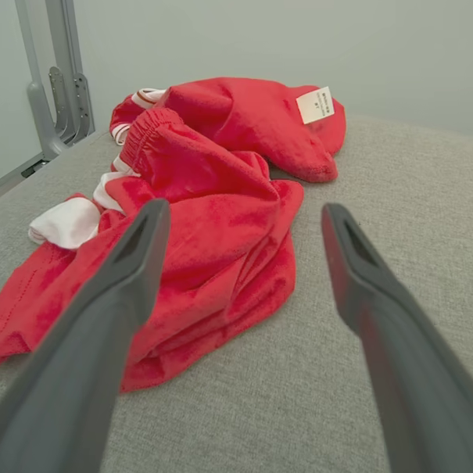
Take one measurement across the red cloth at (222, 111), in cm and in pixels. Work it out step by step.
True span: about 21.3 cm
Opposite edges: (139, 91), (343, 141)
Span in pixels = sqrt((343 - 139)^2 + (141 - 91)^2) = 210 px
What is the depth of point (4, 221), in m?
0.293
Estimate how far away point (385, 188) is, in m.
0.328
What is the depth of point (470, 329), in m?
0.220
